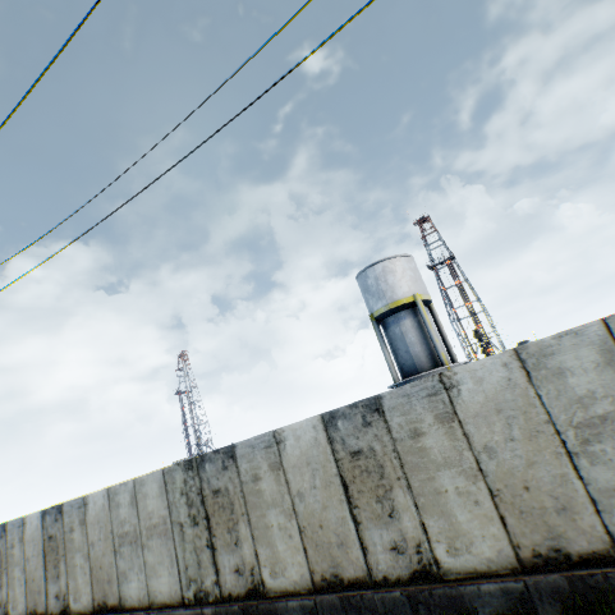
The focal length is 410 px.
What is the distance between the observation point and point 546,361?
6.35 m

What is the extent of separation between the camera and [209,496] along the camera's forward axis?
374 inches

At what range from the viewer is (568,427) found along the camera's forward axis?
6142 millimetres

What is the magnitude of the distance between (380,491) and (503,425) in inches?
94.9

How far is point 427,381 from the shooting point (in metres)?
7.22

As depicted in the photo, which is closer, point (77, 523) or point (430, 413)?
point (430, 413)

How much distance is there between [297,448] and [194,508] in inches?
129

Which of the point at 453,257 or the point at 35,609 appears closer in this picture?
the point at 35,609

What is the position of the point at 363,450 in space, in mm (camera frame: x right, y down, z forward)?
(997, 2593, 7694)

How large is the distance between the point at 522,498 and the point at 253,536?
5282 mm

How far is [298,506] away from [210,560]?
2779 millimetres

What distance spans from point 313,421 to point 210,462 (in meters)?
3.02

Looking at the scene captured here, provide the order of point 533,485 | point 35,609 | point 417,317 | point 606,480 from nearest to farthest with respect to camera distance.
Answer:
point 606,480, point 533,485, point 35,609, point 417,317

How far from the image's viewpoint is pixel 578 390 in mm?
6118

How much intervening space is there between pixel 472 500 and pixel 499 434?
3.70 feet

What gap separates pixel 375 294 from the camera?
87.7ft

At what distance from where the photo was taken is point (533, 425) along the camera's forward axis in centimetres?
636

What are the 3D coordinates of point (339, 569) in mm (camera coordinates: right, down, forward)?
(545, 4707, 7715)

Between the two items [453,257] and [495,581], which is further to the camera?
[453,257]

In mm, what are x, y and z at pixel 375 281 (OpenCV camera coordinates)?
(4305, -1710, 26734)

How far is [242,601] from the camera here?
8.71 metres

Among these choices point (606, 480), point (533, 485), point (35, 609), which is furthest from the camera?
point (35, 609)

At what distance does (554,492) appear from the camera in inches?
243
